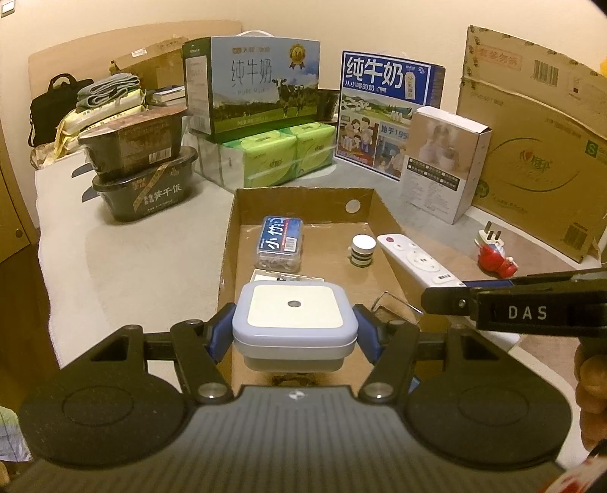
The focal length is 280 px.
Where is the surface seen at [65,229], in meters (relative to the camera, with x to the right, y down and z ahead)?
(-0.451, -0.021, 0.416)

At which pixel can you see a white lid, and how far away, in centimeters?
[363,241], 36.3 centimeters

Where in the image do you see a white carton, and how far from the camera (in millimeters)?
(444, 159), 432 millimeters

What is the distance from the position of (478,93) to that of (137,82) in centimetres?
113.0

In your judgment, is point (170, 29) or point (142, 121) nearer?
point (142, 121)

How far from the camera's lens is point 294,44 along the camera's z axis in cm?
47.4

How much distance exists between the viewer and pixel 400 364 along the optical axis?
0.071 metres

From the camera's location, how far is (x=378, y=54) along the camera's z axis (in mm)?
491

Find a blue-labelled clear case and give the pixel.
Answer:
(279, 242)

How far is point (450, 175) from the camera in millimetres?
434

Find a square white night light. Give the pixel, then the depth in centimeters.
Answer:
[295, 322], 11.9 centimeters

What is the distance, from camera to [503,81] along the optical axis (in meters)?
0.375

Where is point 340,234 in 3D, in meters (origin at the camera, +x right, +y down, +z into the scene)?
(0.067, -0.007, 0.427)

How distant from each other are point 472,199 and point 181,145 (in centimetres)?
62.4

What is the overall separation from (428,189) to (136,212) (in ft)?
1.734

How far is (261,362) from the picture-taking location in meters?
0.122

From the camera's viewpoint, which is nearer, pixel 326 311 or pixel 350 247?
pixel 326 311

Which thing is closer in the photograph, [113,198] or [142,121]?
[142,121]

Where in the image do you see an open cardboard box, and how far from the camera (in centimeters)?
(303, 200), 42.2 centimeters

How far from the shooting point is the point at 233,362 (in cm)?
24.6

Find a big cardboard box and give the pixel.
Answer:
(538, 144)

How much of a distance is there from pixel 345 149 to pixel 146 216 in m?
0.483

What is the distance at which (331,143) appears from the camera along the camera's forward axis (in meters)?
0.613
